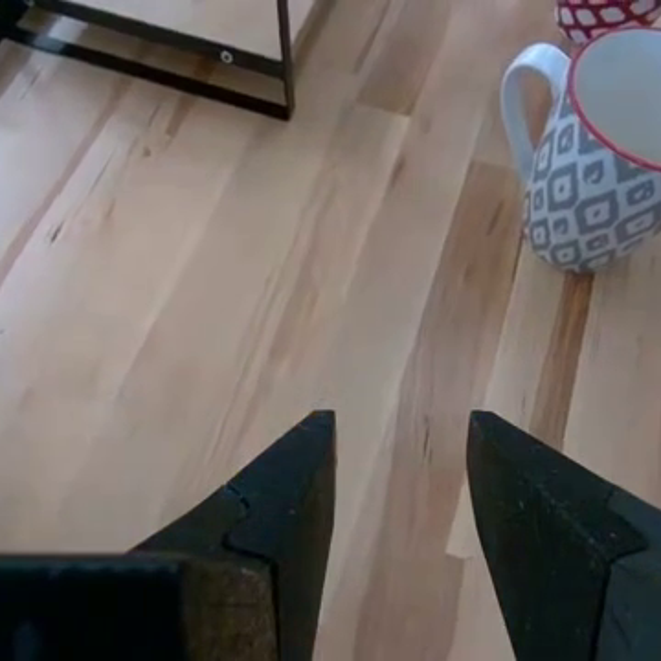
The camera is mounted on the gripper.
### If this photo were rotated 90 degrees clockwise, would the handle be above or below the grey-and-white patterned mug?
above

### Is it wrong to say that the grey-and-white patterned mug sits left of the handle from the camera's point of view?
yes

